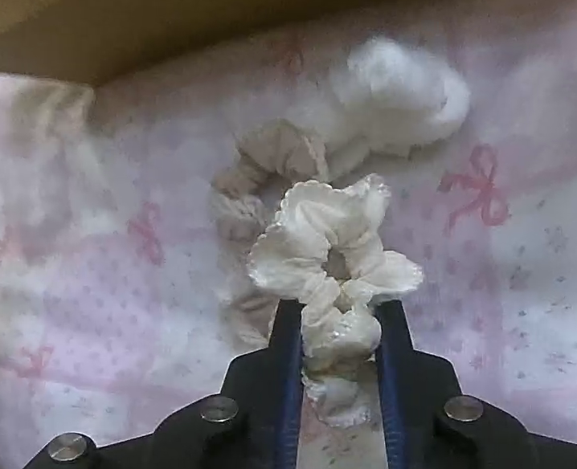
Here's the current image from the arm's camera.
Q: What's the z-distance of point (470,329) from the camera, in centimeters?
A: 13.9
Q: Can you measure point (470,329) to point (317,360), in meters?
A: 0.052
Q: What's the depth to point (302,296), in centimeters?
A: 11.9
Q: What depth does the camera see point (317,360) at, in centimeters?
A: 11.6
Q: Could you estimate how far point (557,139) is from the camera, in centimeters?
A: 12.9
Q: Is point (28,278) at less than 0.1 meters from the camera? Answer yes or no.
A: no
